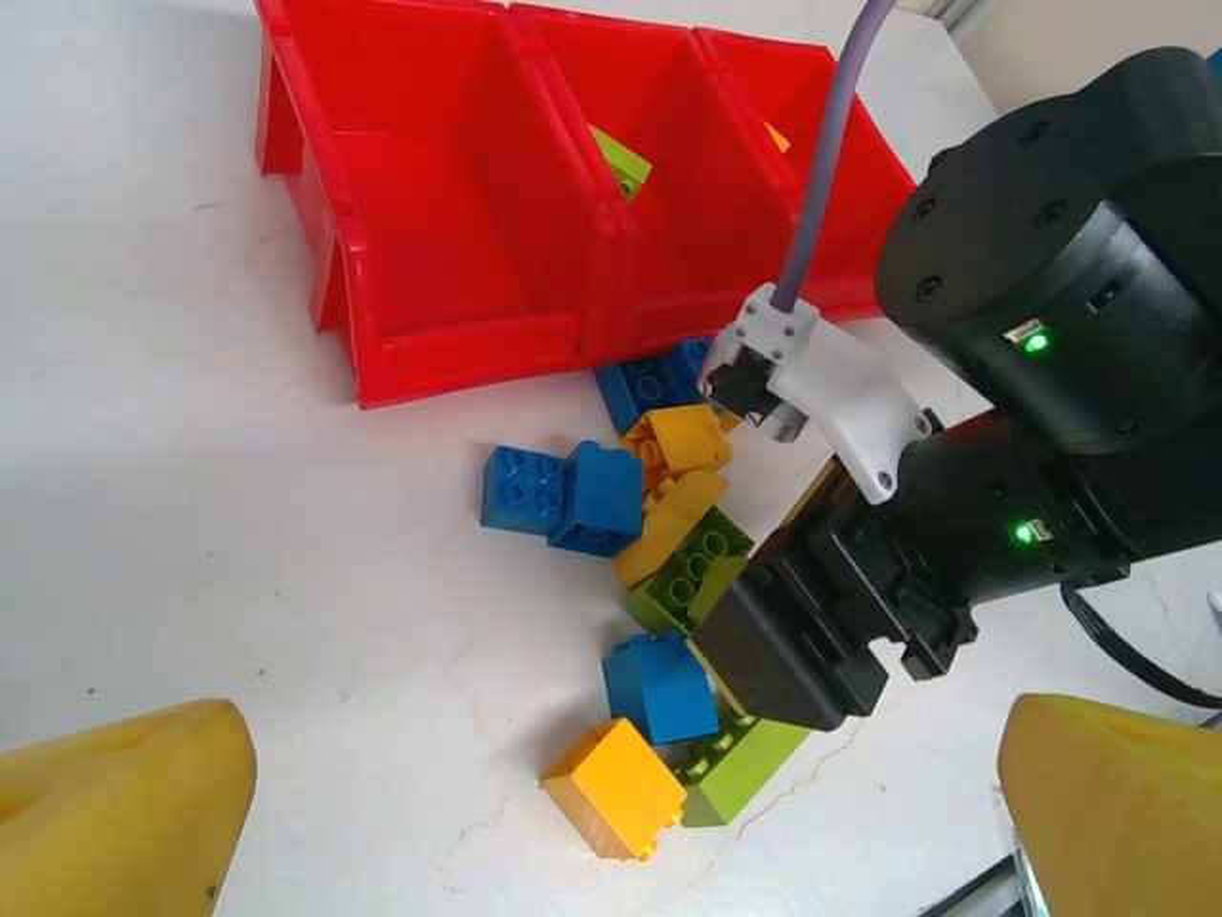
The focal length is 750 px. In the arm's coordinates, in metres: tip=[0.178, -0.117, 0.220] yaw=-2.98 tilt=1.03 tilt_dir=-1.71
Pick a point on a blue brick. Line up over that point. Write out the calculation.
Blue brick: at (600, 516)
Where the gripper would land: (358, 824)
Gap right in the image ~ 0.076 m
Gap up in the image ~ 0.118 m
Image right, in the arm's axes = (cos(yaw), sin(yaw)) = (cos(-2.98), sin(-2.98)) = (-0.987, -0.161)
Image up, in the arm's axes = (-sin(yaw), cos(yaw)) = (0.161, -0.987)
Move = gap right * image right + gap up * image up = 0.076 * (-0.987, -0.161) + 0.118 * (0.161, -0.987) = (-0.056, -0.129) m
Goal = tip + move = (0.178, -0.117) + (-0.056, -0.129) = (0.122, -0.246) m
Distance to move = sqrt((-0.056)**2 + (-0.129)**2) = 0.141 m
Lined up before moving (within 0.02 m)? 0.141 >= 0.02, so no
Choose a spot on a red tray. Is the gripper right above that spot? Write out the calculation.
Red tray: at (482, 249)
Where the gripper would land: (358, 824)
Gap right in the image ~ 0.019 m
Gap up in the image ~ 0.270 m
Image right, in the arm's axes = (cos(yaw), sin(yaw)) = (cos(-2.98), sin(-2.98)) = (-0.987, -0.161)
Image up, in the arm's axes = (-sin(yaw), cos(yaw)) = (0.161, -0.987)
Move = gap right * image right + gap up * image up = 0.019 * (-0.987, -0.161) + 0.270 * (0.161, -0.987) = (0.025, -0.270) m
Goal = tip + move = (0.178, -0.117) + (0.025, -0.270) = (0.203, -0.387) m
Distance to move = sqrt(0.025**2 + (-0.270)**2) = 0.271 m
Lined up (within 0.02 m)? 0.271 >= 0.02, so no
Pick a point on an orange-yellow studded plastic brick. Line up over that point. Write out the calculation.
Orange-yellow studded plastic brick: at (621, 797)
Where the gripper would land: (358, 824)
Gap right in the image ~ 0.087 m
Gap up in the image ~ 0.009 m
Image right, in the arm's axes = (cos(yaw), sin(yaw)) = (cos(-2.98), sin(-2.98)) = (-0.987, -0.161)
Image up, in the arm's axes = (-sin(yaw), cos(yaw)) = (0.161, -0.987)
Move = gap right * image right + gap up * image up = 0.087 * (-0.987, -0.161) + 0.009 * (0.161, -0.987) = (-0.084, -0.023) m
Goal = tip + move = (0.178, -0.117) + (-0.084, -0.023) = (0.094, -0.140) m
Distance to move = sqrt((-0.084)**2 + (-0.023)**2) = 0.087 m
Lined up before moving (within 0.02 m)? 0.087 >= 0.02, so no
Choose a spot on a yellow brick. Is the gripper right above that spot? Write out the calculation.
Yellow brick: at (676, 440)
Where the gripper would land: (358, 824)
Gap right in the image ~ 0.115 m
Gap up in the image ~ 0.165 m
Image right, in the arm's axes = (cos(yaw), sin(yaw)) = (cos(-2.98), sin(-2.98)) = (-0.987, -0.161)
Image up, in the arm's axes = (-sin(yaw), cos(yaw)) = (0.161, -0.987)
Move = gap right * image right + gap up * image up = 0.115 * (-0.987, -0.161) + 0.165 * (0.161, -0.987) = (-0.087, -0.181) m
Goal = tip + move = (0.178, -0.117) + (-0.087, -0.181) = (0.091, -0.298) m
Distance to move = sqrt((-0.087)**2 + (-0.181)**2) = 0.201 m
Lined up (within 0.02 m)? 0.201 >= 0.02, so no
